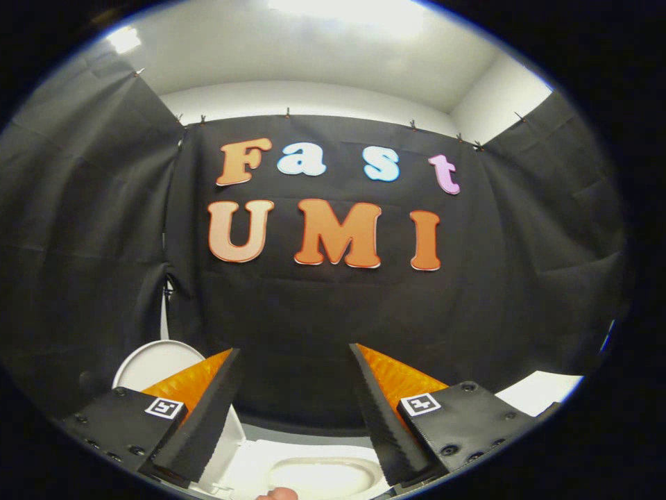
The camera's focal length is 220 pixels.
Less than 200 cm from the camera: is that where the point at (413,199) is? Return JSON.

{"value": true}

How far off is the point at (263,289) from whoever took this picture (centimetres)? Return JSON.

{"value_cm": 103.7}

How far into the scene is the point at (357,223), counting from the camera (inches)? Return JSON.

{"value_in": 41.8}

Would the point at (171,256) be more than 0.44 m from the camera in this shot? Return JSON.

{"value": true}

